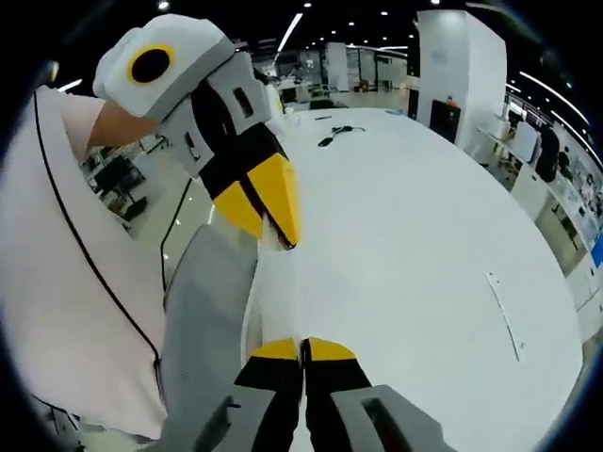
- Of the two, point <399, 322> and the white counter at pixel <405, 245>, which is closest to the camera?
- Point <399, 322>.
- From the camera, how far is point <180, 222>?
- Roughly 2.137 metres.
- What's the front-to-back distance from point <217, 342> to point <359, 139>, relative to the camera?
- Roughly 0.588 metres.
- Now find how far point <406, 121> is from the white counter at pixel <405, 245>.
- Roughly 1.245 metres.
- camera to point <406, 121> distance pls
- Roughly 1.130 metres.
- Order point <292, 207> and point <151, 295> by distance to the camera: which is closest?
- Point <292, 207>.
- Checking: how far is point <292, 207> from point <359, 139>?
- Roughly 0.980 metres.
